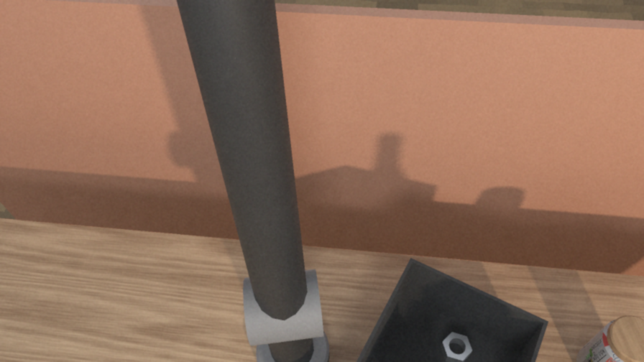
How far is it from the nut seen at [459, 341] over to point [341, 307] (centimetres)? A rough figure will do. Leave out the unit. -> 19
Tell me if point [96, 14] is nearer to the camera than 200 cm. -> Yes.
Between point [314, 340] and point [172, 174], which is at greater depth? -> point [172, 174]
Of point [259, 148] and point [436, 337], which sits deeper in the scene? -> point [436, 337]
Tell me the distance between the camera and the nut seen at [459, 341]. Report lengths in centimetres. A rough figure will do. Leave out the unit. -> 80
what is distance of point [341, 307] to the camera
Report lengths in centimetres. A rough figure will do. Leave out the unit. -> 85
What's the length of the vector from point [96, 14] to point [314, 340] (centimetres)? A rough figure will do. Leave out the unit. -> 59
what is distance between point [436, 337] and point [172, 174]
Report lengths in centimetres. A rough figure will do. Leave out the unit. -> 63
